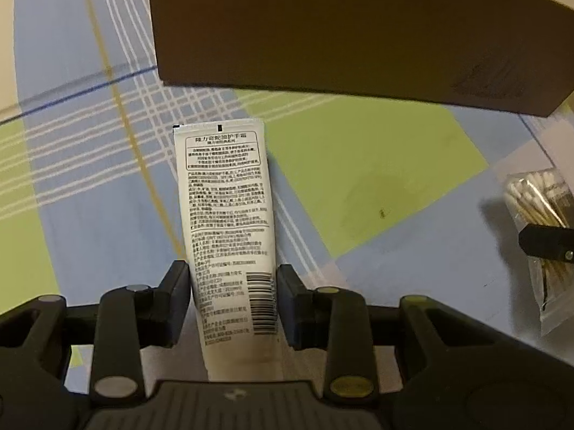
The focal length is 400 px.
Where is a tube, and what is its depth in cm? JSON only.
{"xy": [228, 220], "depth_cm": 16.0}
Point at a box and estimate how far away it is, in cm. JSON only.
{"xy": [350, 35], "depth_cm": 22.1}
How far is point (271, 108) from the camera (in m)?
0.26
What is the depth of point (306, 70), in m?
0.25
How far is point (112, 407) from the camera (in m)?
0.06
